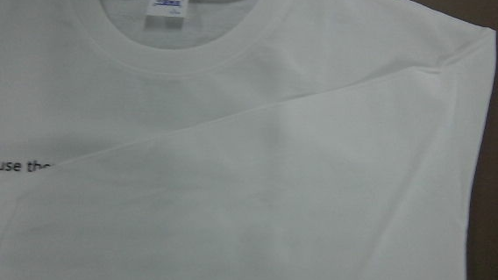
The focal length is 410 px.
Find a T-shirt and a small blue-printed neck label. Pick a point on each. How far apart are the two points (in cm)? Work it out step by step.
T-shirt: pixel (240, 137), depth ≈ 32.4 cm
Small blue-printed neck label: pixel (168, 5), depth ≈ 33.8 cm
Gap in the image plane ≈ 12.5 cm
Depth gap = 33.8 - 32.4 = 1.4 cm
Total distance = √(gap in the image plane² + depth gap²) = √(12.5² + 1.4²) = 12.6 cm
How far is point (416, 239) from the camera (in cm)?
31.9
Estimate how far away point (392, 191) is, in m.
0.324
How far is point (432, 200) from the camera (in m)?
0.324
